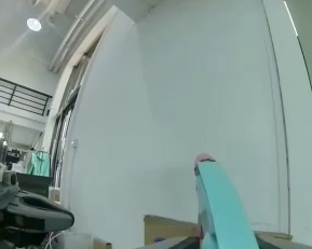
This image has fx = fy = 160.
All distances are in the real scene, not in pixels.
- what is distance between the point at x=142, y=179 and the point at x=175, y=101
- Roughly 42.2cm.
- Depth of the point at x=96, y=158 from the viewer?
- Roughly 132.8cm.
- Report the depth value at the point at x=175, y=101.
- Roughly 81.8cm.
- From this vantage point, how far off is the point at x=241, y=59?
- Roughly 61.5cm.
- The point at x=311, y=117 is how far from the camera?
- Roughly 32.4cm.
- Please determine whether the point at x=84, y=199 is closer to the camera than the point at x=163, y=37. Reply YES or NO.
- NO.
